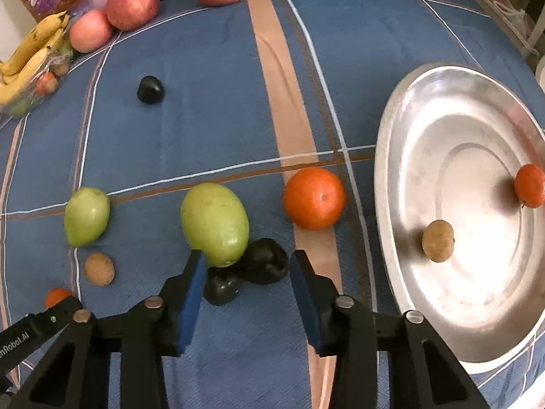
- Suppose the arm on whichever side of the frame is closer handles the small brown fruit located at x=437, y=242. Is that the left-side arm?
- no
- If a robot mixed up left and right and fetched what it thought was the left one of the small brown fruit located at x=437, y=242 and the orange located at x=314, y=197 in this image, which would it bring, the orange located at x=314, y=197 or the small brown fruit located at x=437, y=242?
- the small brown fruit
